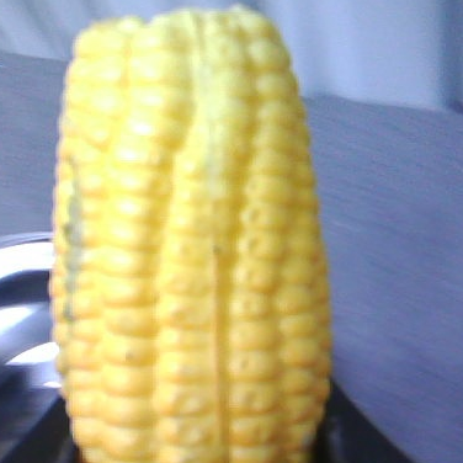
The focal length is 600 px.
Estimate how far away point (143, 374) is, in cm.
7.6
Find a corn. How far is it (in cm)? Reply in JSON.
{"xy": [189, 281], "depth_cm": 7.5}
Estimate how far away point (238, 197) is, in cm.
7.7
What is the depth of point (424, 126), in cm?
52.4
